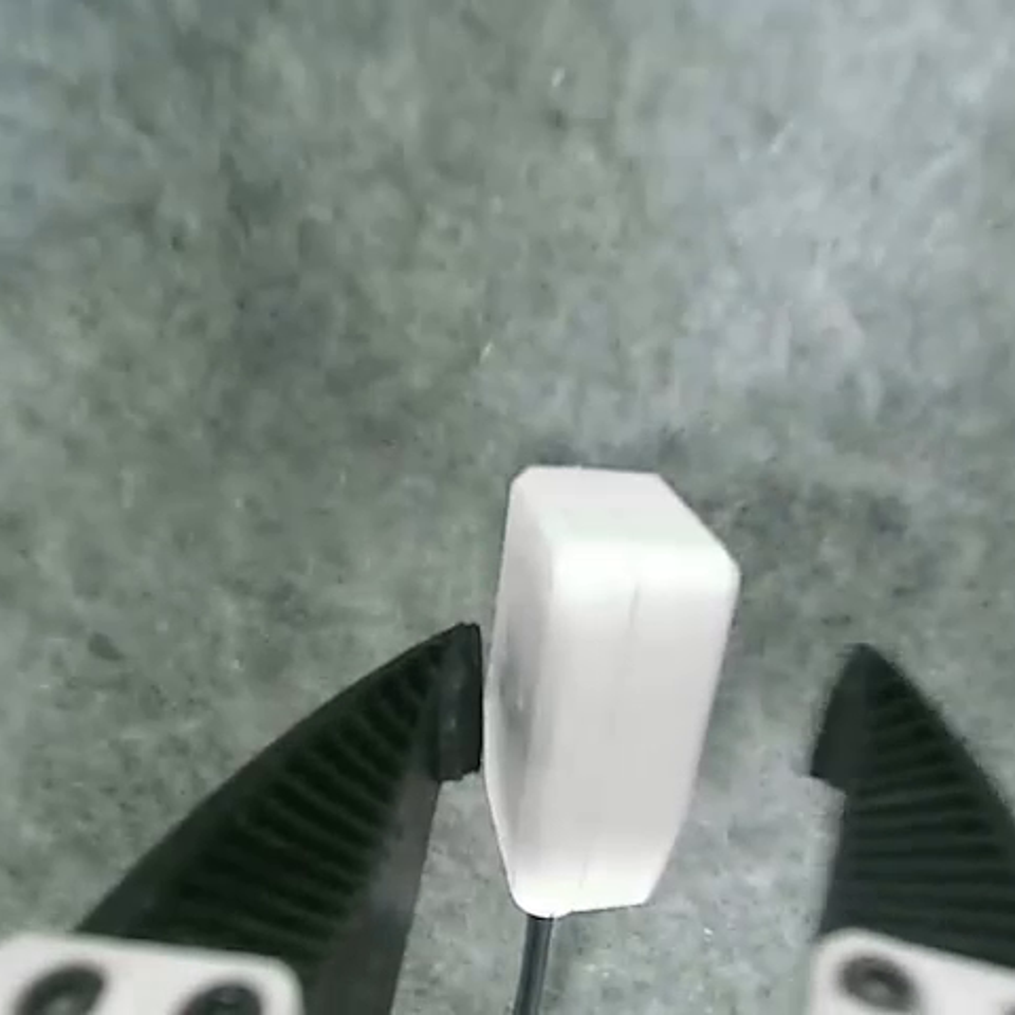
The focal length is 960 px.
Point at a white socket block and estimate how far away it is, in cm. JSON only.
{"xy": [603, 677], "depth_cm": 11.0}
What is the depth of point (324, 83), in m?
0.12
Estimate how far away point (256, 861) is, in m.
0.09
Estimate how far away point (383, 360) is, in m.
0.13
